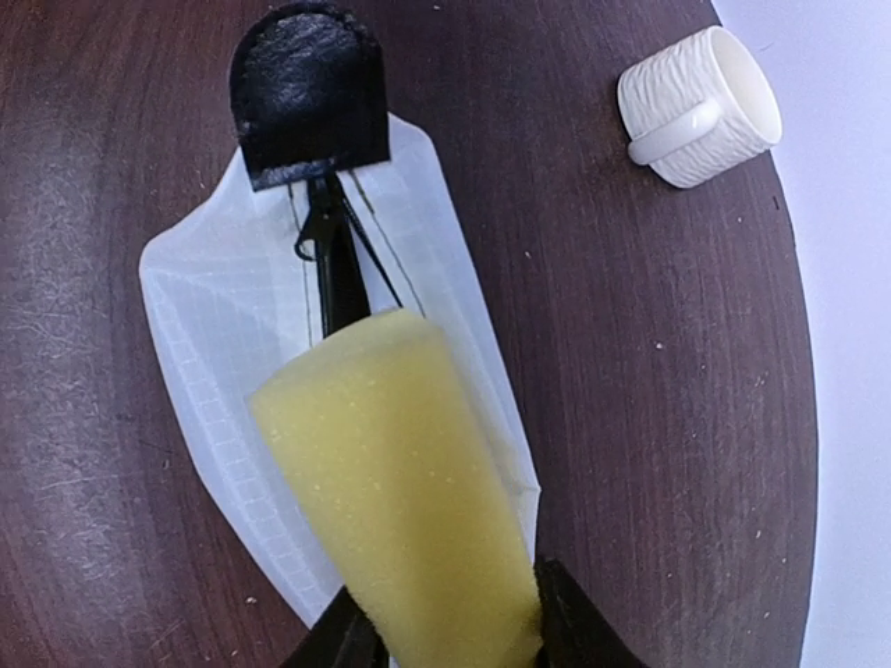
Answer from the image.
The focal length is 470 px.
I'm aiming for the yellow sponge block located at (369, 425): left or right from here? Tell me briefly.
From what I can see, left.
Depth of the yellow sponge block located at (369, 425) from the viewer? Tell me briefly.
Estimated at 64 mm.
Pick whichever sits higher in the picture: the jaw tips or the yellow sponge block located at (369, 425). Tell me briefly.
The yellow sponge block located at (369, 425) is higher in the picture.
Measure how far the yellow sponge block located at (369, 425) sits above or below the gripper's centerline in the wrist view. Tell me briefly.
It's 49 mm up.
